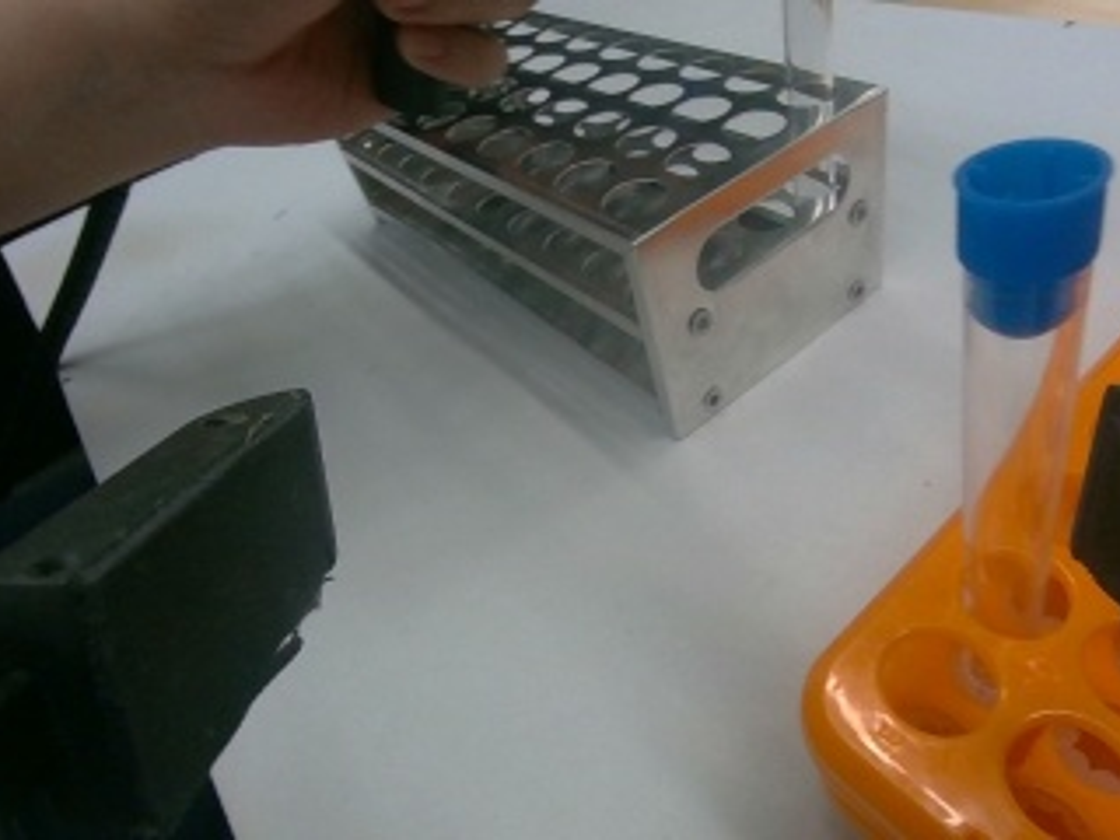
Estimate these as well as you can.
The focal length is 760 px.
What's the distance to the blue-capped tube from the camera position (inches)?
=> 4.1 inches
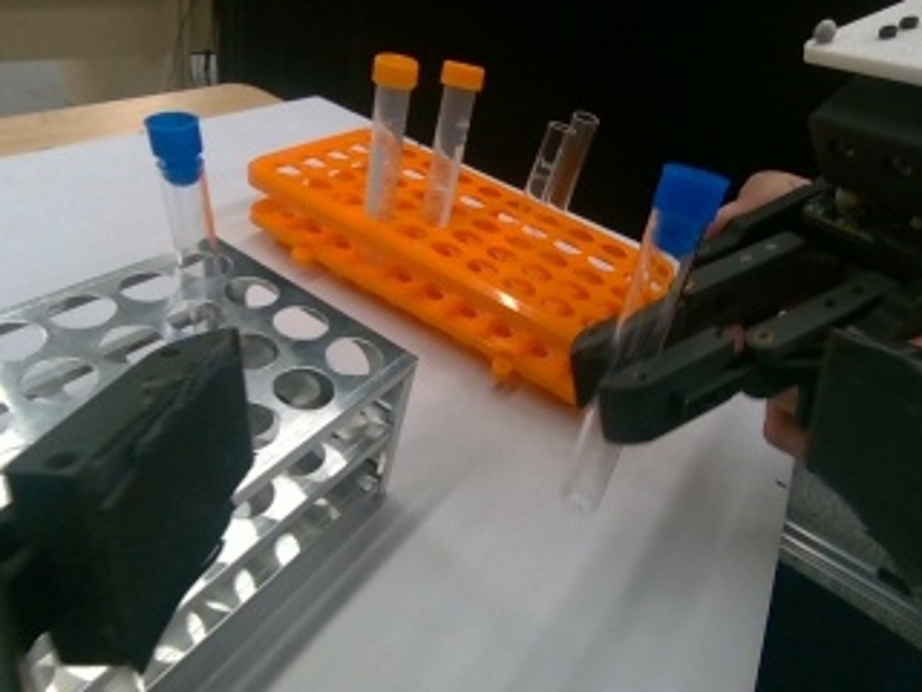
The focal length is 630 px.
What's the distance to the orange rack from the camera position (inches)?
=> 12.8 inches
